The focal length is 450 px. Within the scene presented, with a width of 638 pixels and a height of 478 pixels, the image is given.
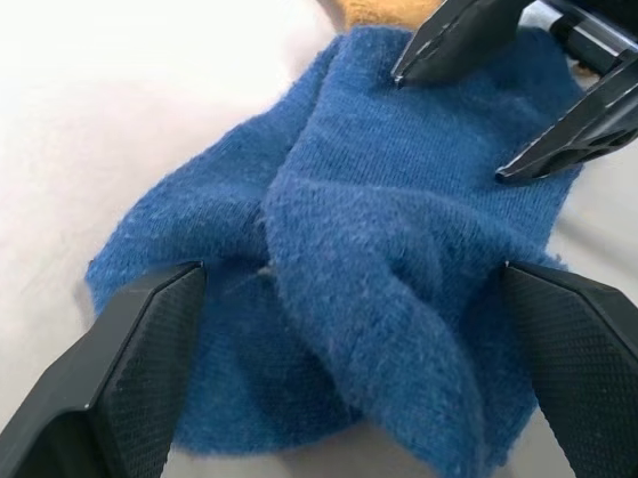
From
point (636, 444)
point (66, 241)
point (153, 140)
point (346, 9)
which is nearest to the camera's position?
point (636, 444)

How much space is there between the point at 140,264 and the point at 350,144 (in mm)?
64

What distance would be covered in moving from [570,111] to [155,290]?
0.118 m

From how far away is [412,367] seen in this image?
7.4cm

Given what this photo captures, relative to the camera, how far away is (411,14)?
20.1 cm

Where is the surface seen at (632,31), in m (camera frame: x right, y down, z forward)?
(0.093, -0.062, 0.133)

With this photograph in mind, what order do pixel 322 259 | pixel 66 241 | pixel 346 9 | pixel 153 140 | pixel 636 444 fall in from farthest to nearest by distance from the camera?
pixel 346 9 > pixel 153 140 > pixel 66 241 > pixel 322 259 > pixel 636 444

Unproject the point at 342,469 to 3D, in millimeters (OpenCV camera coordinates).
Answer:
(5, 47, 90)

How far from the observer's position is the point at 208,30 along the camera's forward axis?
0.587ft

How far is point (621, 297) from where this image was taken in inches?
2.91

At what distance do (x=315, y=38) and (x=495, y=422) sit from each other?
0.160 m

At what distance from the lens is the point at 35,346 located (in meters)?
0.095

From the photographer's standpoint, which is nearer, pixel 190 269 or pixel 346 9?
pixel 190 269

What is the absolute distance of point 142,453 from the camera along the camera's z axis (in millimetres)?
64

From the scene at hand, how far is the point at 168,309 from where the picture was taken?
0.254 ft

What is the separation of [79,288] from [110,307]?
0.039 metres

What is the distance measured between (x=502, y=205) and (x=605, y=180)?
0.065 metres

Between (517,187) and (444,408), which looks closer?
(444,408)

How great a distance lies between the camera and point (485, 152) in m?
0.139

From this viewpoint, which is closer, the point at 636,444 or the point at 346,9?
the point at 636,444

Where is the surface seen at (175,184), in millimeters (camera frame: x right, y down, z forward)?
(-36, -14, 111)

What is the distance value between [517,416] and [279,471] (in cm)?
4.9

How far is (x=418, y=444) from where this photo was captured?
0.073m
